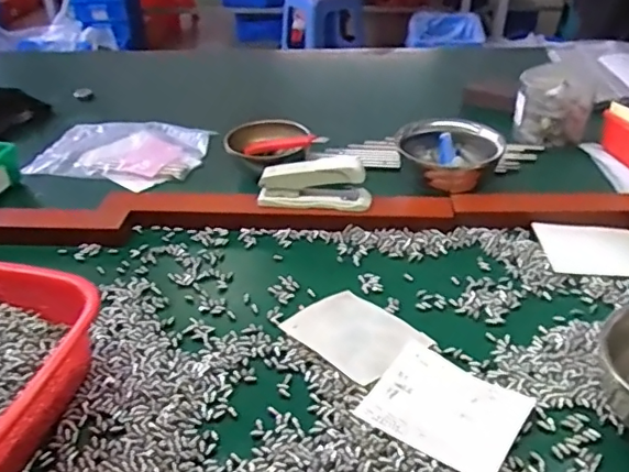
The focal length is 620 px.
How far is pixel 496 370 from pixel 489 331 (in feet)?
0.15

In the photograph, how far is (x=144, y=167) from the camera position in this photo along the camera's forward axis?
0.79m

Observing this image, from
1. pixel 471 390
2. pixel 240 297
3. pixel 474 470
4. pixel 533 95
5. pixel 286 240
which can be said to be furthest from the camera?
pixel 533 95

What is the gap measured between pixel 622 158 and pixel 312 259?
43.8 cm

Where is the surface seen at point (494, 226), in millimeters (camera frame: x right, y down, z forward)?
(199, -11, 688)

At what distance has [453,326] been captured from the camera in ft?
1.85

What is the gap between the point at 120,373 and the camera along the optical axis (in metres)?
0.52

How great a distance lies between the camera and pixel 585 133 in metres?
0.85

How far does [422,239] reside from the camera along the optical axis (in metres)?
0.67

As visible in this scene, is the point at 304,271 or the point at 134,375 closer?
the point at 134,375

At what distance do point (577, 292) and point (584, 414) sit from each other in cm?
15.4

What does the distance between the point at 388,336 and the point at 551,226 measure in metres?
0.26

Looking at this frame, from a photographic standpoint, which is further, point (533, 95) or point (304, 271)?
point (533, 95)

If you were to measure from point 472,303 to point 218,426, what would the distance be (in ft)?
0.86

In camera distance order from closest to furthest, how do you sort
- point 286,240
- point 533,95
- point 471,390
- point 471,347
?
point 471,390 < point 471,347 < point 286,240 < point 533,95

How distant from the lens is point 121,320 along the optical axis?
571 millimetres

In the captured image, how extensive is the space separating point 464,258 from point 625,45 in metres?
0.74

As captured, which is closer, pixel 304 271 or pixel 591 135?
pixel 304 271

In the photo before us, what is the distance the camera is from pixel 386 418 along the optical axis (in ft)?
1.53

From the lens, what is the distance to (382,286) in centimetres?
61.4

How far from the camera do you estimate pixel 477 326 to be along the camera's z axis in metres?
0.56

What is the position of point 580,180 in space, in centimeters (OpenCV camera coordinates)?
(35.1, -7.3, 82.2)

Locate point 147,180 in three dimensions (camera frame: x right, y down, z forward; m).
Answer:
(-0.214, -0.071, 0.791)
